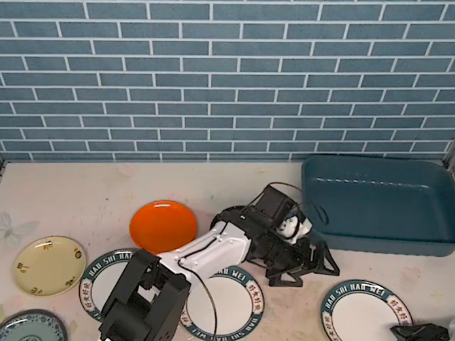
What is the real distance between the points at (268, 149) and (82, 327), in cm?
64.6
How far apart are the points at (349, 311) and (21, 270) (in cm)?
69.3
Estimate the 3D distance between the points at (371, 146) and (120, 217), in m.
0.671
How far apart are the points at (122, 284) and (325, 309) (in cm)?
47.6
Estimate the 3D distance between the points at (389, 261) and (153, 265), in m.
0.631
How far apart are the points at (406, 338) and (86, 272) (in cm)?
63.4
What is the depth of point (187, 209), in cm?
115.8
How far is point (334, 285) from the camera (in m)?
1.000
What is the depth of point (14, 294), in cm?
98.9
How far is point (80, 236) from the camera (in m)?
1.100
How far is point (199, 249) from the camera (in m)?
0.710
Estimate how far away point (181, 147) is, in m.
1.259
